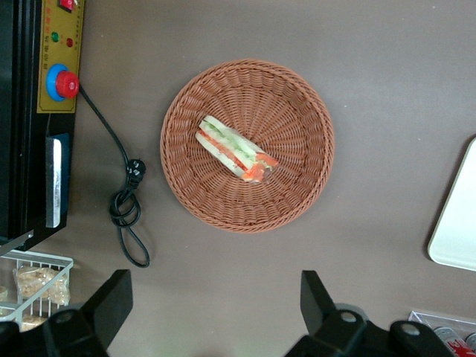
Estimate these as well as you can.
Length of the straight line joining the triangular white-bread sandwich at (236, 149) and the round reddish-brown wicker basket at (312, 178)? 0.159 m
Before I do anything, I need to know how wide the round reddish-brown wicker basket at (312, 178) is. 0.293 m
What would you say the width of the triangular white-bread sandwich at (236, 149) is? 0.052 m
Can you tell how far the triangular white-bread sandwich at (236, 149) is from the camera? 0.438 m
